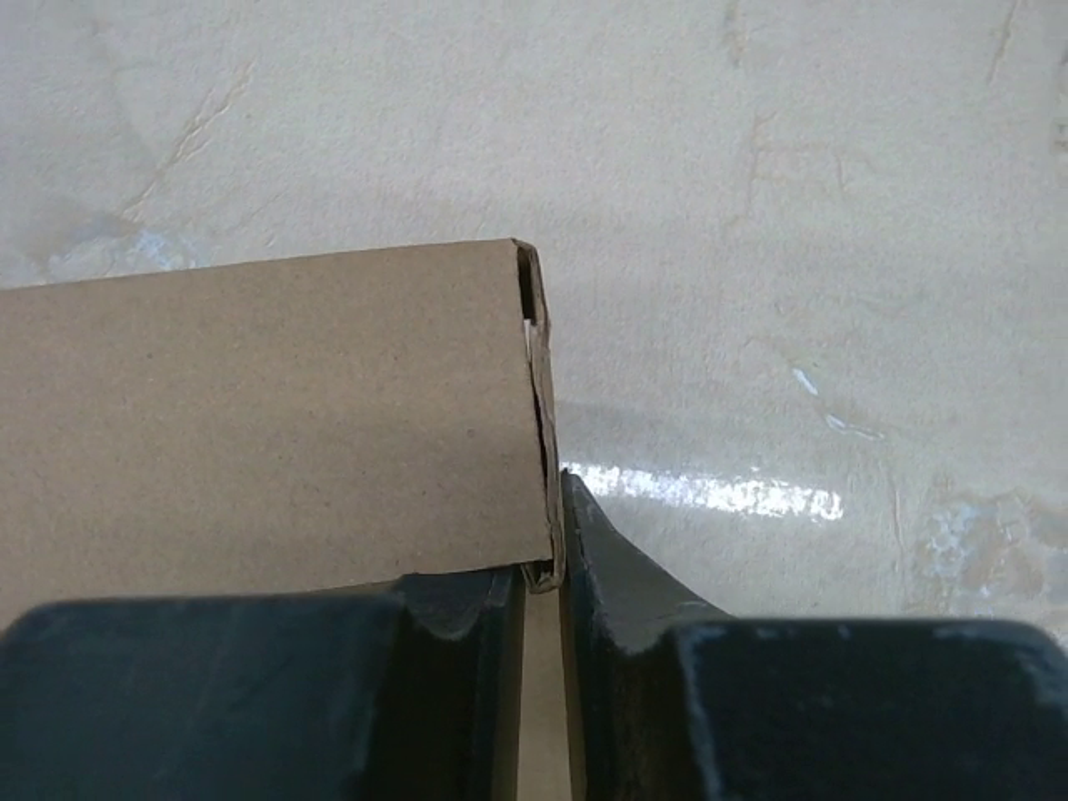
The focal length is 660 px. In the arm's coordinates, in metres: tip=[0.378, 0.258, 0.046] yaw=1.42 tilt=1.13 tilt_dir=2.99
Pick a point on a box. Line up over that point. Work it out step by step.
Box: pixel (317, 421)
Spot straight below the gripper: (541, 489)
Error right in the image ~ -0.029 m
Error up in the image ~ 0.001 m
Image right, in the arm's axes = (cos(yaw), sin(yaw)) = (cos(1.42), sin(1.42)) = (0.150, 0.989)
Image up, in the arm's axes = (-sin(yaw), cos(yaw)) = (-0.989, 0.150)
Move = error right * image right + error up * image up = -0.029 * (0.150, 0.989) + 0.001 * (-0.989, 0.150) = (-0.005, -0.029) m
Target = tip + move = (0.378, 0.258) + (-0.005, -0.029) = (0.373, 0.229) m
Length of the move = sqrt((-0.005)**2 + (-0.029)**2) = 0.029 m
Lined up to begin with (within 0.02 m)? 0.029 >= 0.02, so no
